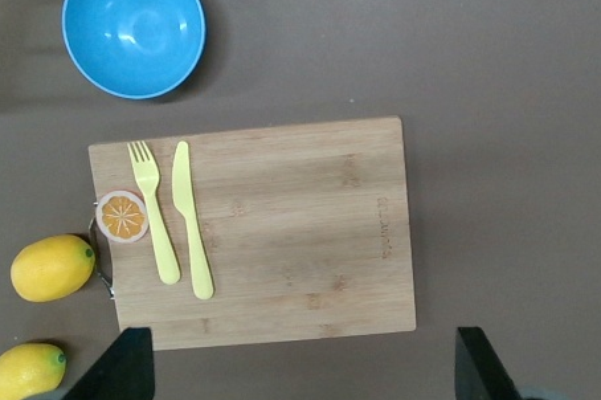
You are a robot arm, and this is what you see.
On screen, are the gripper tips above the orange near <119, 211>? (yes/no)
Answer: no
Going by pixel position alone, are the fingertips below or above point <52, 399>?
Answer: above
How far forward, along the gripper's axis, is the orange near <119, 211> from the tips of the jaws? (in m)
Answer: 0.377 m
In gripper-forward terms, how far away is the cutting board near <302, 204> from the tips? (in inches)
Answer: 14.9 in
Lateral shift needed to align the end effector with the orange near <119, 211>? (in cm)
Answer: left: 22.2 cm
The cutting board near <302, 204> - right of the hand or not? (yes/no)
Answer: no
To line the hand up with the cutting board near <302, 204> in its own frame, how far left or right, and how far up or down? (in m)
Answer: left: 0.028 m, down: 0.034 m
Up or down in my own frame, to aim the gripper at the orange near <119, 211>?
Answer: down
